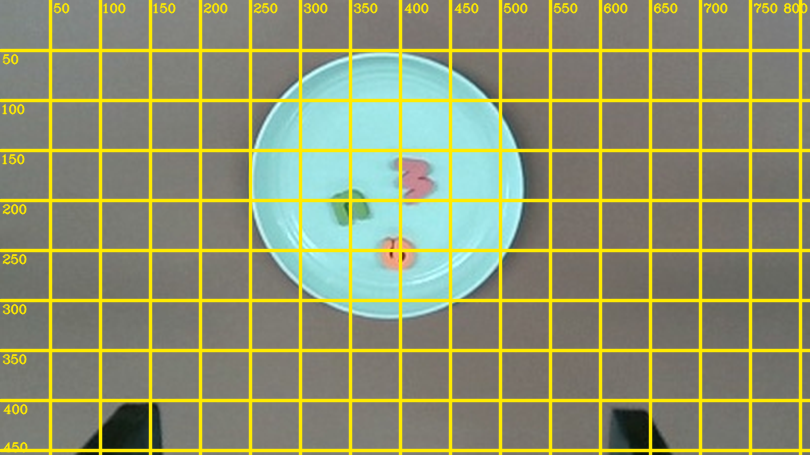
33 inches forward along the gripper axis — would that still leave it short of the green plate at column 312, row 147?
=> nope
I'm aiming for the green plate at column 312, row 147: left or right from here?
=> left
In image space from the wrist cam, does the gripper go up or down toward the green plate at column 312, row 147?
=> up
